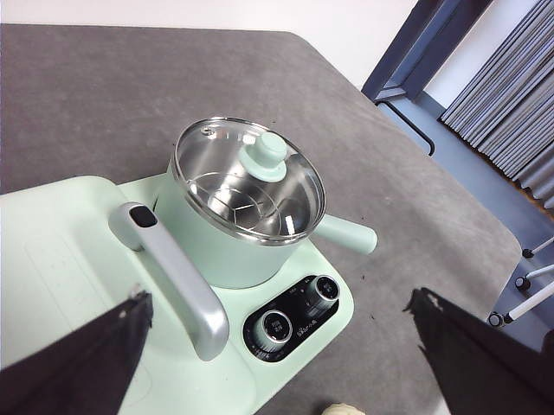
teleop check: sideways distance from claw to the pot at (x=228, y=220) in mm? 48 to the left
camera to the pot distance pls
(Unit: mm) 333
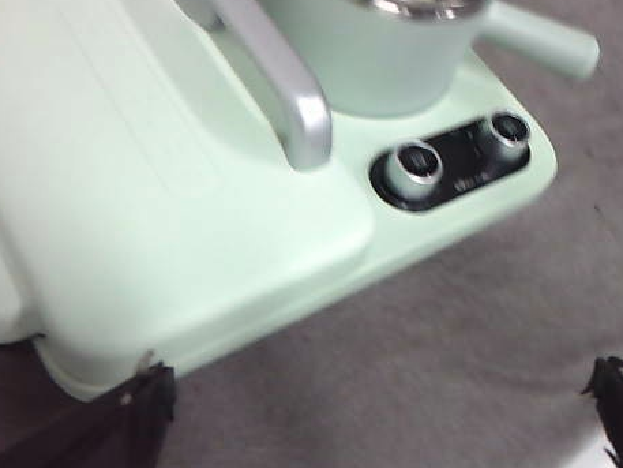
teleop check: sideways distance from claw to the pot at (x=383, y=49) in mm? 3 to the left
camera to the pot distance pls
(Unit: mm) 362
